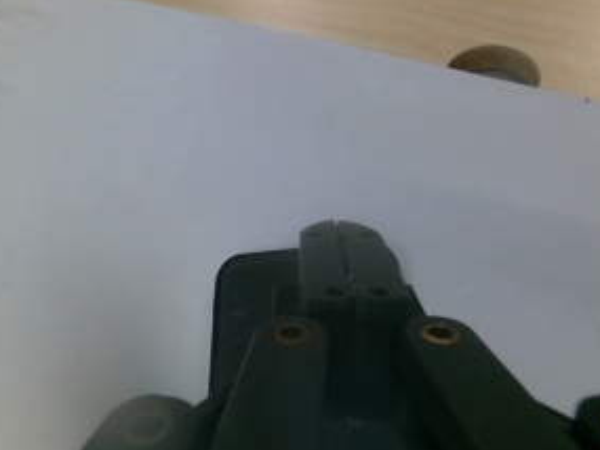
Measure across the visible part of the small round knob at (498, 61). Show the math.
True size ≈ 4.3 cm
Endpoints: (460, 53), (538, 70)
Size in pixels = sqrt((538 - 460)^2 + (70 - 53)^2) = 80 px
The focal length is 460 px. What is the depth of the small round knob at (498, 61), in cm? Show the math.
Depth = focal length * true size / size in pixels = 460 * 4.3 / 80 = 24.7 cm
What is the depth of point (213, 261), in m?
0.212
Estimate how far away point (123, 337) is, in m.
0.205
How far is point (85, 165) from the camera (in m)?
0.257
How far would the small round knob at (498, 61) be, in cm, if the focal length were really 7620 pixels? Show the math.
Depth = focal length * true size / size in pixels = 7620 * 4.3 / 80 = 409.6 cm
